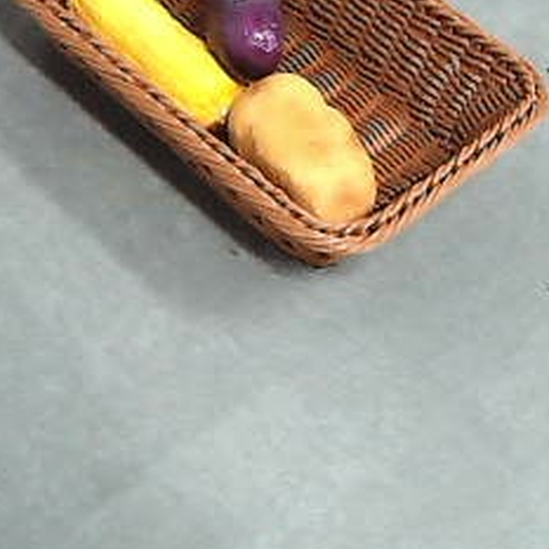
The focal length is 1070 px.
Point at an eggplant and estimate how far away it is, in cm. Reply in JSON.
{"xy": [243, 12], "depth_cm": 57.6}
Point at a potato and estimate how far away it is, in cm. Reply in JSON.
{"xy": [286, 130], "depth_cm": 54.0}
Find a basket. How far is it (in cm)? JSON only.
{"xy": [432, 93], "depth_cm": 63.1}
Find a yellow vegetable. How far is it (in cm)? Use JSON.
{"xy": [118, 10], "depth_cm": 58.7}
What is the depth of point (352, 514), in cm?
50.8
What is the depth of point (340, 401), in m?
0.539
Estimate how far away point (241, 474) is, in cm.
51.0
